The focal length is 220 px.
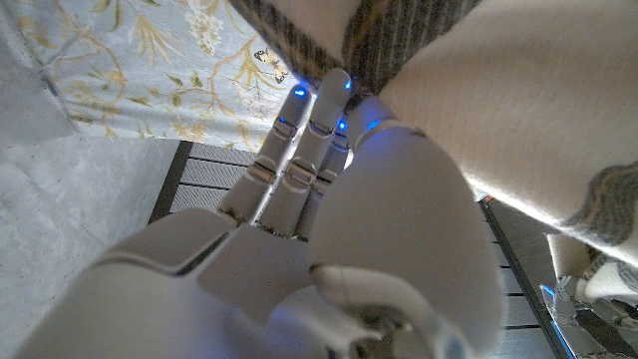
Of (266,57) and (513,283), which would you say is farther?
(513,283)

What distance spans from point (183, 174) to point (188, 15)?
1.169 metres

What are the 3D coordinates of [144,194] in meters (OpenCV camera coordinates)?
(-0.915, 0.037, 1.131)

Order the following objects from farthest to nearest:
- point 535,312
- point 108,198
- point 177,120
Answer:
point 535,312
point 108,198
point 177,120

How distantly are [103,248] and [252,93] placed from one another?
861 mm

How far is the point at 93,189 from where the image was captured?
781 millimetres

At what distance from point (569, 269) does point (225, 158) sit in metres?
1.704

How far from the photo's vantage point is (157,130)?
673mm

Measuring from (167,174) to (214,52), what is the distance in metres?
1.143

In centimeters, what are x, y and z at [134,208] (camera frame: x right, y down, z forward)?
(-90.5, 9.6, 105.9)

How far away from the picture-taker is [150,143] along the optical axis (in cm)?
113.4

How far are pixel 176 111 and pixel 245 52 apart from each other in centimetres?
27.3

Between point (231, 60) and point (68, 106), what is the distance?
0.488 metres

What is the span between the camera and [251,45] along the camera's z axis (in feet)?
1.666

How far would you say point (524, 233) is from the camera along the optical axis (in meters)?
1.772

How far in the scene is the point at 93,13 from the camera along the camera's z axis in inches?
17.72

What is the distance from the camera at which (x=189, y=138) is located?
0.696 meters

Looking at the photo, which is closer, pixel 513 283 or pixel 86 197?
pixel 86 197

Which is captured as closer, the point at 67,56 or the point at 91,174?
the point at 67,56

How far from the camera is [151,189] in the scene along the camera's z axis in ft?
3.952

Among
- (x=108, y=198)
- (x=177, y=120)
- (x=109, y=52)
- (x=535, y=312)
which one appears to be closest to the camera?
(x=109, y=52)

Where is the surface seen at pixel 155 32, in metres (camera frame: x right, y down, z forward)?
(-0.365, -0.311, 0.480)

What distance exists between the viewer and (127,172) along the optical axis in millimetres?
964
